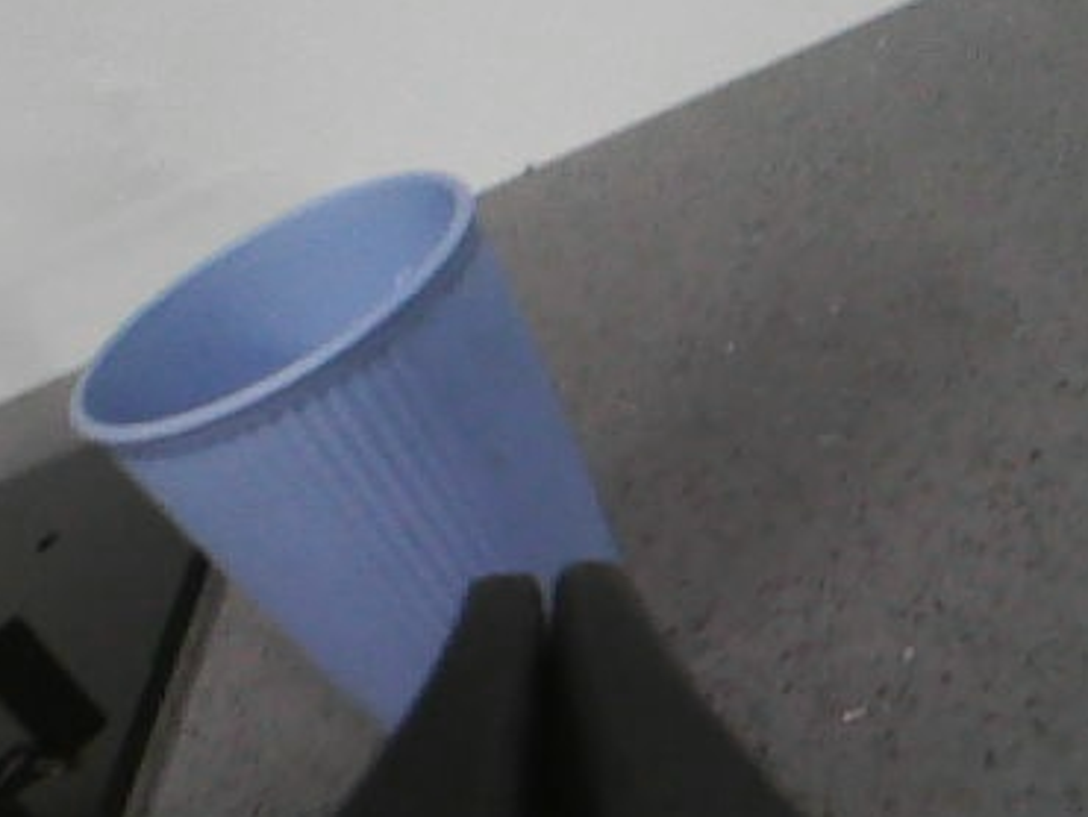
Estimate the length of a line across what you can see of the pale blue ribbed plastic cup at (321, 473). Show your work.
True size: about 6.9 cm
Edges: (212, 558), (522, 320)
Apparent size = sqrt((522 - 212)^2 + (558 - 320)^2) = 391 px
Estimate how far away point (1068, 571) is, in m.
0.268
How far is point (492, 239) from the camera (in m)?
0.539
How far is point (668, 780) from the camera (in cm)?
8.1
